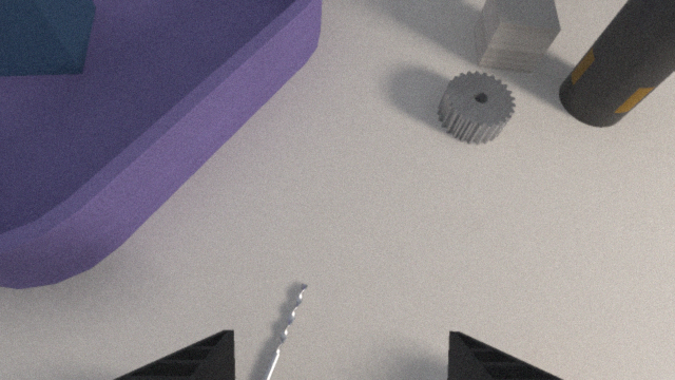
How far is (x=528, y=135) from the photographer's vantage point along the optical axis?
0.259m

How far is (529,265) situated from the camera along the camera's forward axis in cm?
22.0

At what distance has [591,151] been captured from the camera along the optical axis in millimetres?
257

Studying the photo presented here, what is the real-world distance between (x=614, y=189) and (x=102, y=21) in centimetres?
33.1

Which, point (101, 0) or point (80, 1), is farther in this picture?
point (101, 0)

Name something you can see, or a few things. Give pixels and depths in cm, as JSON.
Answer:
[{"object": "block", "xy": [515, 34], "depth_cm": 25.7}, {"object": "bottle", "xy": [622, 63], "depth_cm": 22.7}, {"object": "gear", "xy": [476, 108], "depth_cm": 24.2}]

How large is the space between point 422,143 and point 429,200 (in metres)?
0.038

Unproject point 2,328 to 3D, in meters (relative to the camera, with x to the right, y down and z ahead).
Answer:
(-0.148, 0.061, 0.187)

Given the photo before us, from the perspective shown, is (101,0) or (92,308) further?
(101,0)

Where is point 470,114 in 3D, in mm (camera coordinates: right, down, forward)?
(76, -43, 239)

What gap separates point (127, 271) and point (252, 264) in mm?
59

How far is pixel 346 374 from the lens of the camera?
18.9 cm

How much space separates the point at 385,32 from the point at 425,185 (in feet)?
0.394

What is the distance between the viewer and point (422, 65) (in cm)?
28.0

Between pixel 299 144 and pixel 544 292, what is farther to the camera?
pixel 299 144

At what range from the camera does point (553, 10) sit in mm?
259

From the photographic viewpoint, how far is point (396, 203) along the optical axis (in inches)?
9.09

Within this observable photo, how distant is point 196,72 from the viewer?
259 mm
